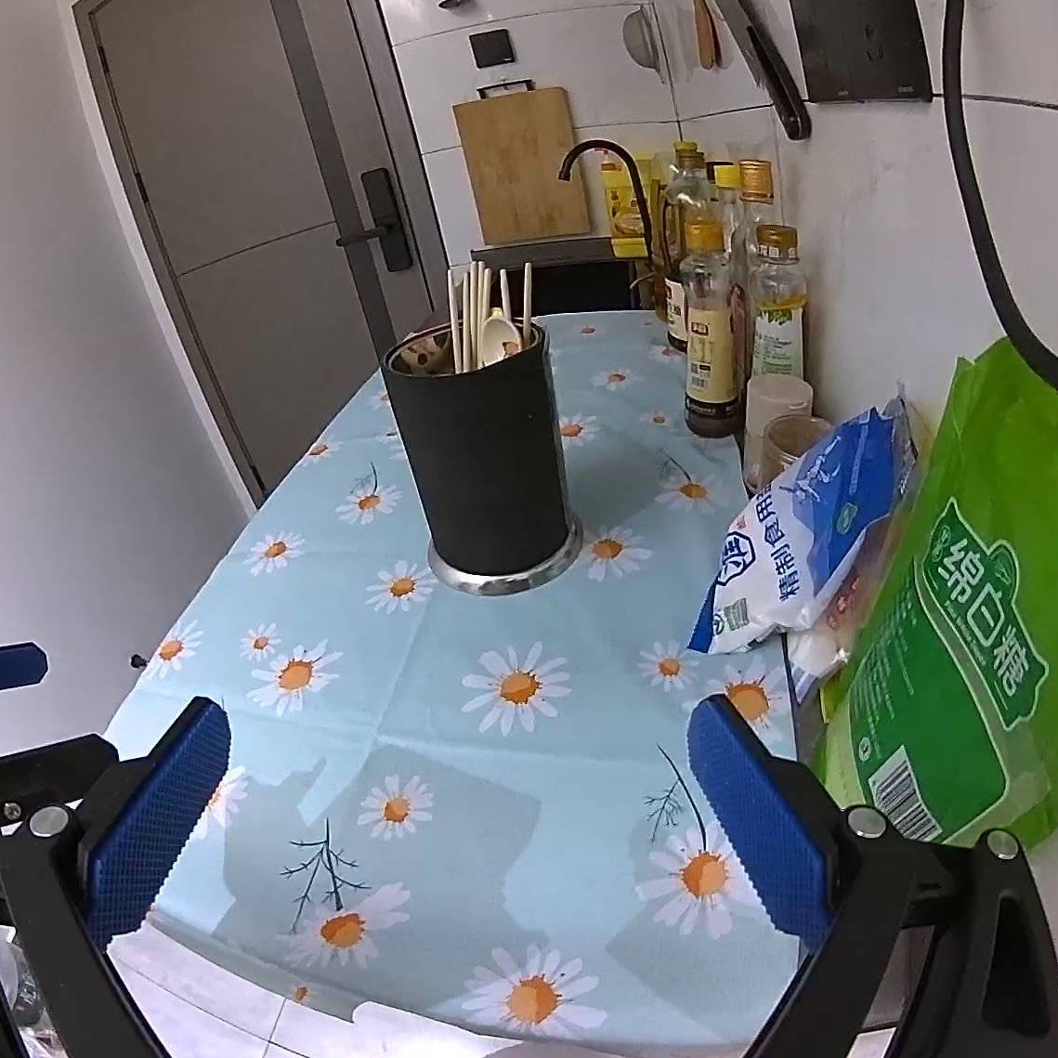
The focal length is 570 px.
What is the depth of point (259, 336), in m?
1.58
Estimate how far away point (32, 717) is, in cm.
117.1
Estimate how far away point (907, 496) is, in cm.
19.0
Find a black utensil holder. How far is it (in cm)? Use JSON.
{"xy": [479, 434], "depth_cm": 33.3}
